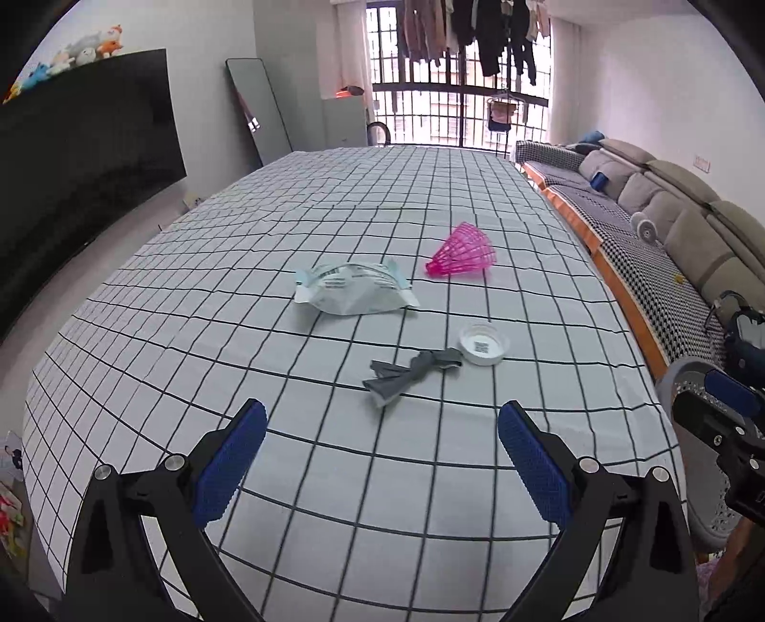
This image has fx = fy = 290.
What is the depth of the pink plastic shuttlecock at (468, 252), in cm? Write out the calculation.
Real size ≈ 6.2 cm
Opposite edges: (448, 278), (484, 232)
Apparent size = √((484 - 448)² + (278 - 232)²) = 58 px
Depth = focal length × real size / apparent size = 290 × 6.2 / 58 = 31.0 cm
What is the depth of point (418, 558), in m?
0.120
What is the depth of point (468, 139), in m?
3.209
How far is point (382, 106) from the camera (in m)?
3.089
